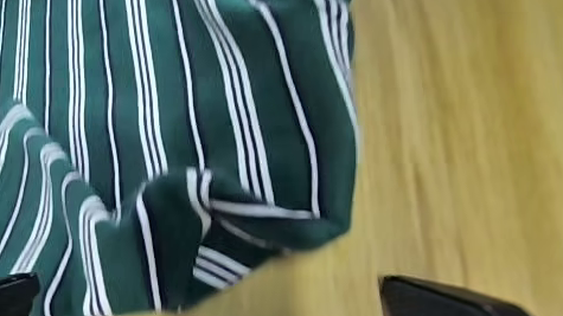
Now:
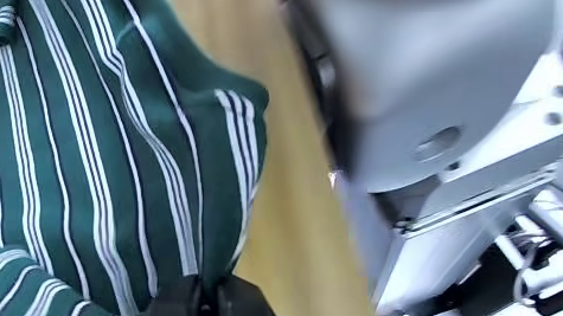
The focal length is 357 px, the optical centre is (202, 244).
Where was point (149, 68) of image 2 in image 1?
moved
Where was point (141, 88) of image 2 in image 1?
moved
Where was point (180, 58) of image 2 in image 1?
moved
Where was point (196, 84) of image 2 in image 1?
moved
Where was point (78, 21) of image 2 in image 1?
out of view
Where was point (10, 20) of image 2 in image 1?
out of view
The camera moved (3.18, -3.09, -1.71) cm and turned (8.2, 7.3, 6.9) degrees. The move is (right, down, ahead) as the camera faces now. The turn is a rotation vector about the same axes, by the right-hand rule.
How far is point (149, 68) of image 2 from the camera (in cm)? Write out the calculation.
Same point in image 1: it moved, so can't triangulate
Depth by eye ≈ 14.5 cm
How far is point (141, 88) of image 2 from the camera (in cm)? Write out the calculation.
Same point in image 1: it moved, so can't triangulate
Depth by eye ≈ 14.4 cm
